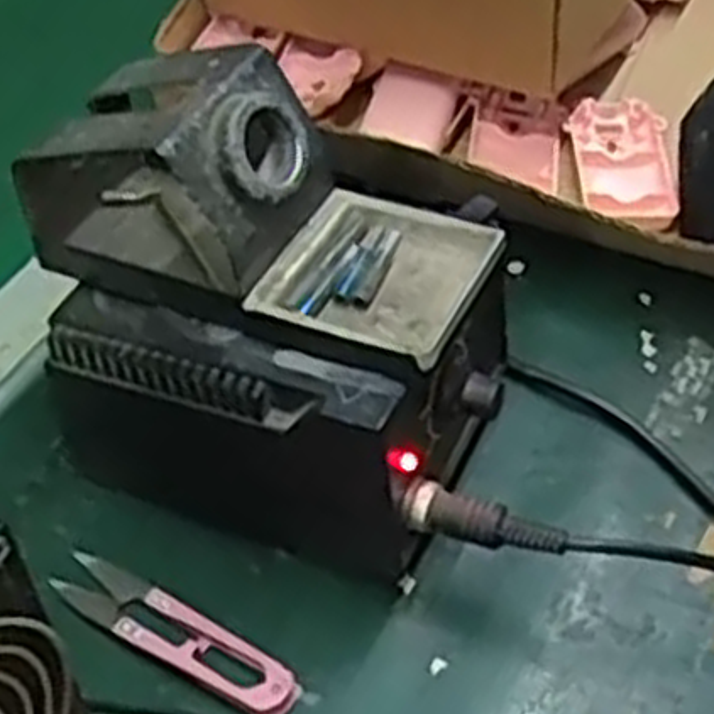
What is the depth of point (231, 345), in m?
0.407
